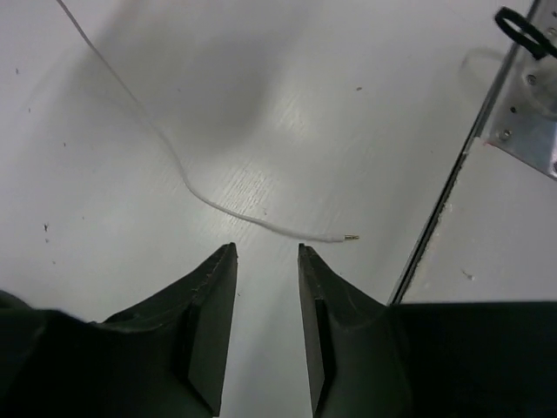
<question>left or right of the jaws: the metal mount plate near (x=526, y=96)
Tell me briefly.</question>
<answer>Should be right.</answer>
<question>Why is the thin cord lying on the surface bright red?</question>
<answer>It is not red; it is whitish.</answer>
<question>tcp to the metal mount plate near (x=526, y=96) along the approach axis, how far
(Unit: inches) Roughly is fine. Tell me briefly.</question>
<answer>Still 8 in.</answer>
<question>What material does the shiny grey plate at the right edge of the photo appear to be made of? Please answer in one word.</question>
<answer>Metal</answer>
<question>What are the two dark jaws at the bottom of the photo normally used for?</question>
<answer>They are normally used for gripping and holding objects.</answer>
